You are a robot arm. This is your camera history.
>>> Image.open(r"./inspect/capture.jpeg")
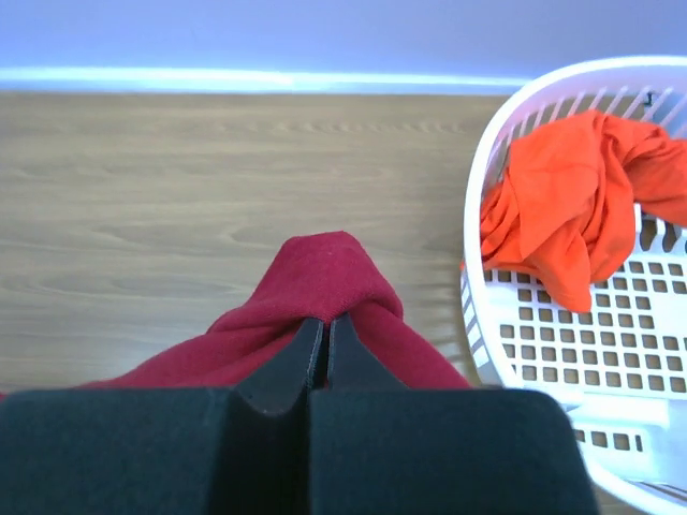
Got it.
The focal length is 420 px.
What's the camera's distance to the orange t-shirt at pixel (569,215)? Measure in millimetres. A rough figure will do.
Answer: ~393 mm
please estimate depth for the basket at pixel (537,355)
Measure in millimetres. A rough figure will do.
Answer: ~455 mm
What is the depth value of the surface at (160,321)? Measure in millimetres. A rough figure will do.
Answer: ~492 mm
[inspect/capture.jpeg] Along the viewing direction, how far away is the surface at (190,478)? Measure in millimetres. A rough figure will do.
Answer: ~32 mm
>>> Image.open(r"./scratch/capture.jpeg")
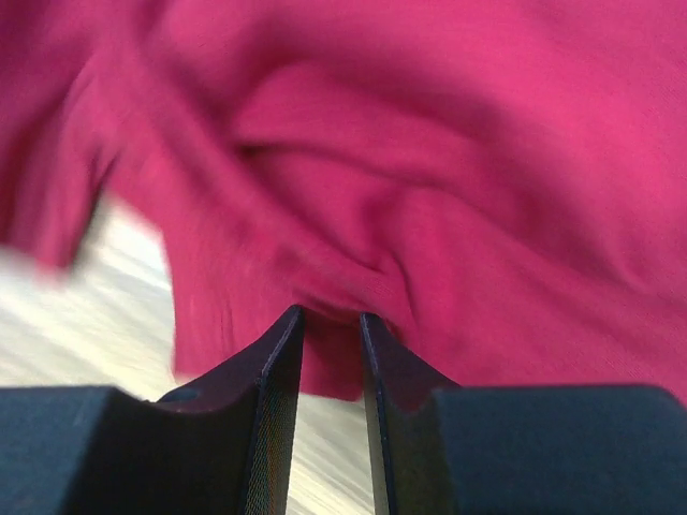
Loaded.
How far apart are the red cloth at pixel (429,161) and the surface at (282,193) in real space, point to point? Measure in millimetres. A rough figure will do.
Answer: ~52 mm
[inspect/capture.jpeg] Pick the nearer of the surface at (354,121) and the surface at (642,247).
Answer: the surface at (642,247)
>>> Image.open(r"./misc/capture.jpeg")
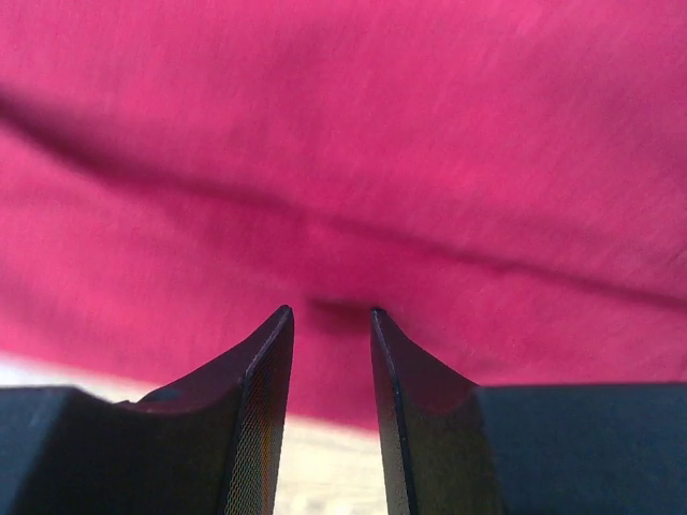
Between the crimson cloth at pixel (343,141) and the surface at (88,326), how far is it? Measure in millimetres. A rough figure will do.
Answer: ~135 mm
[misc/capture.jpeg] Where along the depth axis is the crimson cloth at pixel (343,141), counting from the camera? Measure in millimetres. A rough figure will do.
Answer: ~141 mm
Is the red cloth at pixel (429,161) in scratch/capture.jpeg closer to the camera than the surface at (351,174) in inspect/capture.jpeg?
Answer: yes
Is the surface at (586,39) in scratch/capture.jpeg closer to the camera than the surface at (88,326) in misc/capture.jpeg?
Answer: yes
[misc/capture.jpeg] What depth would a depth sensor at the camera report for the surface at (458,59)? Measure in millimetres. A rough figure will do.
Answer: ~128 mm
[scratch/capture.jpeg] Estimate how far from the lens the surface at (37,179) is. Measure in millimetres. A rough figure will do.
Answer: ~175 mm
